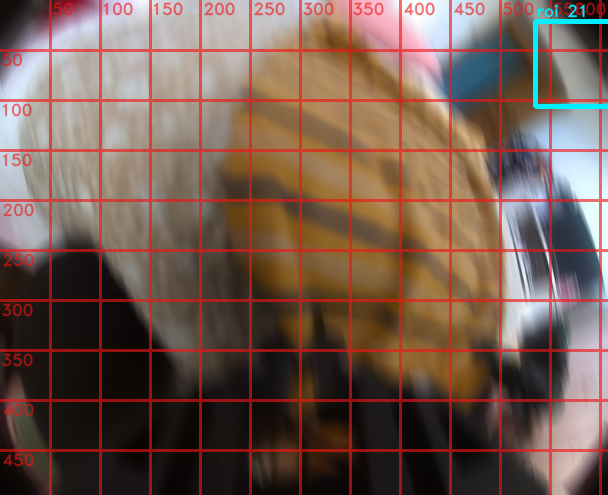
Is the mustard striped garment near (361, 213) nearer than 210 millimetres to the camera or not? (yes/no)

Yes

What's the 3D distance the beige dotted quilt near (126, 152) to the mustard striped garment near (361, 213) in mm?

Straight line: 113 millimetres.

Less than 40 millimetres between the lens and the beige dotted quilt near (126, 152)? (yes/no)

No

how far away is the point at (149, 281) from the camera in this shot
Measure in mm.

Approximately 86 millimetres.

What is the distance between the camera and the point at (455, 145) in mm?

Looks like 256 millimetres.

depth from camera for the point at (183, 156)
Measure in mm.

I'd estimate 83 millimetres.

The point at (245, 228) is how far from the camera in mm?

90 millimetres from the camera.

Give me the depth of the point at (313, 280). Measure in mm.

The camera is 100 millimetres from the point at (313, 280).

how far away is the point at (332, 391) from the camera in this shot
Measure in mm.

About 63 millimetres.

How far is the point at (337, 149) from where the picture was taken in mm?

The depth is 108 millimetres.

